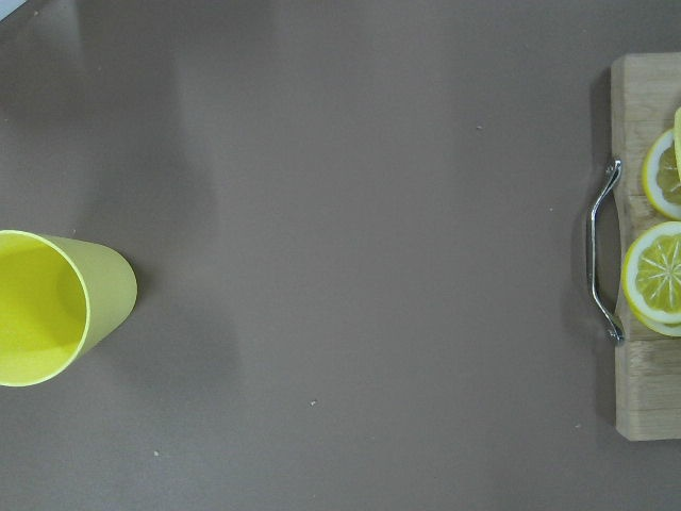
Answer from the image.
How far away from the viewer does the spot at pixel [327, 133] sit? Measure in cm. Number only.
31.3
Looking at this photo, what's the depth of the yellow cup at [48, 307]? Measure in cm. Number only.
30.0
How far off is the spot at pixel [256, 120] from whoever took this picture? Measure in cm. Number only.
31.2
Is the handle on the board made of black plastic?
No, it's shiny silver metal.
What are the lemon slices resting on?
The lemon slices are on a wooden board.
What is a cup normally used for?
A cup is normally used for holding drinks.
